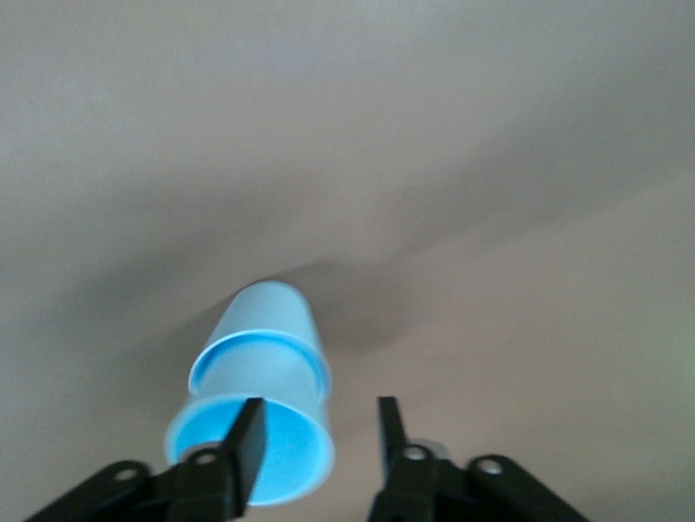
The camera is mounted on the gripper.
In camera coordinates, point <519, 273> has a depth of 0.307 metres.
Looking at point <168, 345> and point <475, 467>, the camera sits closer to point <475, 467>.
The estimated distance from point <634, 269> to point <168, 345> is 0.351 metres.
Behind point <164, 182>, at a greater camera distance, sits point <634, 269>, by 0.055 metres.
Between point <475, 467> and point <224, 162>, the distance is 0.216 metres.
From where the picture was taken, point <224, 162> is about 0.255 metres away.
